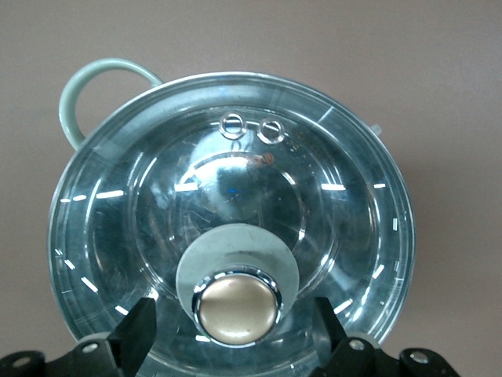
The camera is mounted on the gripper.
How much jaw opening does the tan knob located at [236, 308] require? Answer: 42 mm
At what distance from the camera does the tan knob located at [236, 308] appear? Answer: 149 mm
